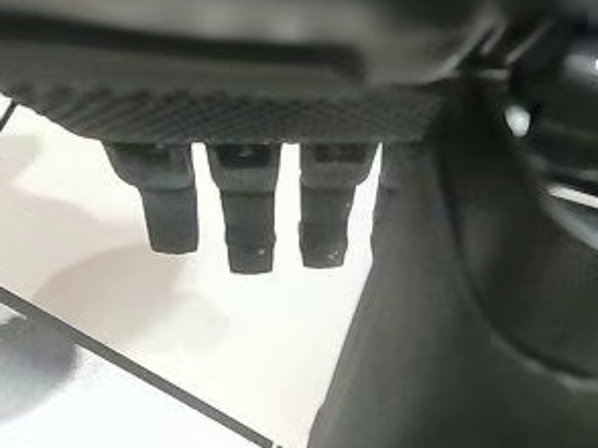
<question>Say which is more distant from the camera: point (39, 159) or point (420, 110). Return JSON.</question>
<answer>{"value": "point (39, 159)"}</answer>
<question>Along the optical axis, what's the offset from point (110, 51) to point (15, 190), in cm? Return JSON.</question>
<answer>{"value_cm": 35.2}</answer>
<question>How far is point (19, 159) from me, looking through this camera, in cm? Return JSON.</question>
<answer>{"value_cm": 40.1}</answer>
